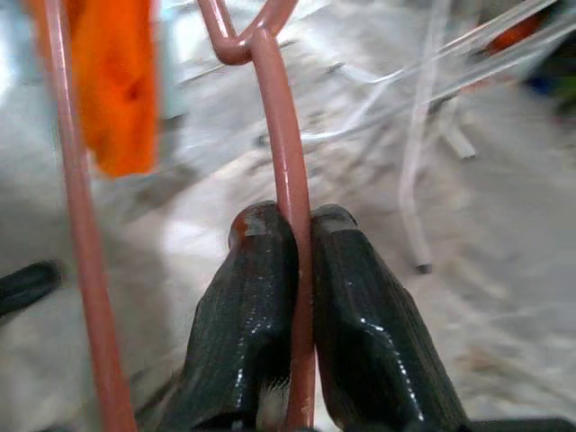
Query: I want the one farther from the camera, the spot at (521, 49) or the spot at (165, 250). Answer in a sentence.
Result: Of the spot at (521, 49) and the spot at (165, 250), the one sitting further away is the spot at (165, 250).
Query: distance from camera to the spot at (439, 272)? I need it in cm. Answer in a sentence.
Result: Looking through the camera, the spot at (439, 272) is about 97.4 centimetres away.
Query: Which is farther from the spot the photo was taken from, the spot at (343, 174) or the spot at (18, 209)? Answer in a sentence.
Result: Looking at the spot at (343, 174) and the spot at (18, 209), the one further back is the spot at (343, 174).
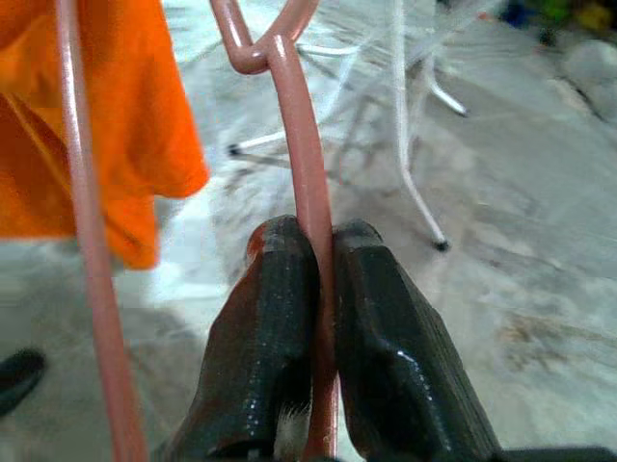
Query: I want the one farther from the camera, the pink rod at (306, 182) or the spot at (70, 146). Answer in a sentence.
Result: Of the pink rod at (306, 182) and the spot at (70, 146), the one sitting further away is the spot at (70, 146).
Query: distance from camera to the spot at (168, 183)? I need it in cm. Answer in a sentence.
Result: Looking through the camera, the spot at (168, 183) is about 38.2 centimetres away.
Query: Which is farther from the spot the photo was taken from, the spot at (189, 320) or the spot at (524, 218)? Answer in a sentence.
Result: Looking at the spot at (189, 320) and the spot at (524, 218), the one further back is the spot at (524, 218).
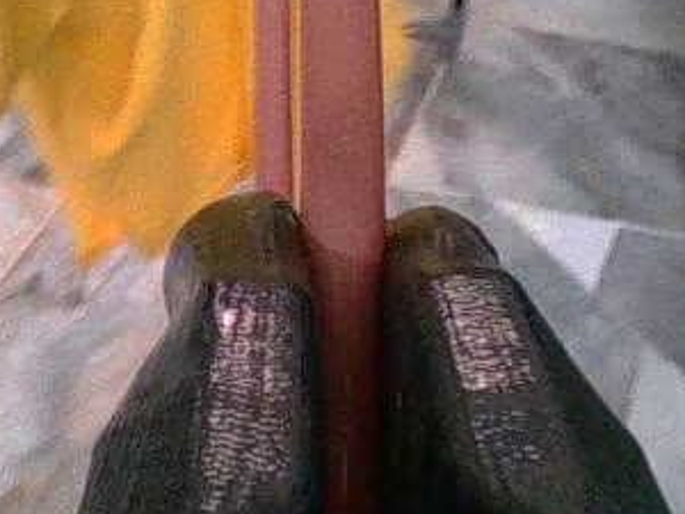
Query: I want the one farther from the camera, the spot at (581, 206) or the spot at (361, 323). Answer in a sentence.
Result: Of the spot at (581, 206) and the spot at (361, 323), the one sitting further away is the spot at (581, 206).
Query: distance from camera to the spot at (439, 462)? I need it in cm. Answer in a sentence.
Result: Looking through the camera, the spot at (439, 462) is about 6.4 centimetres away.
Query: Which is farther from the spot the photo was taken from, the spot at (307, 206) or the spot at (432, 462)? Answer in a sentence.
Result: Looking at the spot at (307, 206) and the spot at (432, 462), the one further back is the spot at (307, 206).
